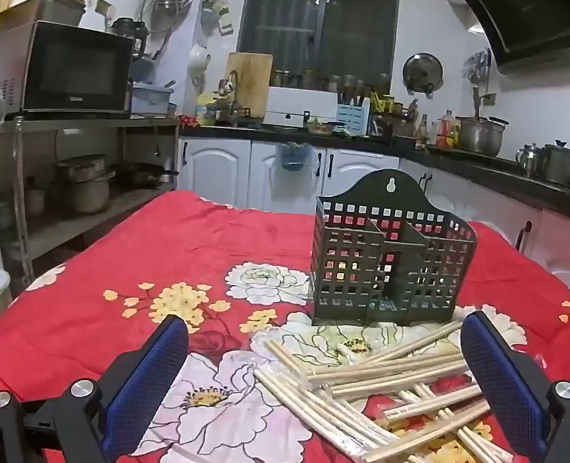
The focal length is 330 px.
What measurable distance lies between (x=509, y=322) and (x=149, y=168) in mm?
1755

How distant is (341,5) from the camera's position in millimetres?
2101

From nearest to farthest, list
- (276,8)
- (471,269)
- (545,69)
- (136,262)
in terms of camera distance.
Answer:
1. (136,262)
2. (471,269)
3. (545,69)
4. (276,8)

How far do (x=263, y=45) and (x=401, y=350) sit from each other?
2517 mm

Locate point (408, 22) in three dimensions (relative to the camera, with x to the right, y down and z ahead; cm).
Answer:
(86.6, -153.7, 197.5)

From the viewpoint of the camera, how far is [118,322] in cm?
30.3

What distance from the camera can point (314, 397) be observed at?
233 mm

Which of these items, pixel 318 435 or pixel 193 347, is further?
pixel 193 347

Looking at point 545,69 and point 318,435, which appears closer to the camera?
point 318,435

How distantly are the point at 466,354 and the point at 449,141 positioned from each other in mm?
2003

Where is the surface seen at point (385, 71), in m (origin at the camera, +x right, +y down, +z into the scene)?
(0.711, -1.174, 2.162)

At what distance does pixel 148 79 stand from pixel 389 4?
1827 millimetres

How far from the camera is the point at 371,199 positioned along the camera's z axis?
1.256 feet

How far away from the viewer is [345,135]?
2.10m

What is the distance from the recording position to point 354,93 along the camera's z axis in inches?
85.79

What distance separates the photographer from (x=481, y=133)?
1.29 meters

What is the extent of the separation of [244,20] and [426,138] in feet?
5.22

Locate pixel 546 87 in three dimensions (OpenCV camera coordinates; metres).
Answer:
(1.213, -0.691, 1.102)

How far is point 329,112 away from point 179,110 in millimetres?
1019

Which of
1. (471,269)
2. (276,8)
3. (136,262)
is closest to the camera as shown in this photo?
(136,262)

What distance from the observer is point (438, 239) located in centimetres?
32.3

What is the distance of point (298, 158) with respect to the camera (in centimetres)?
172.7
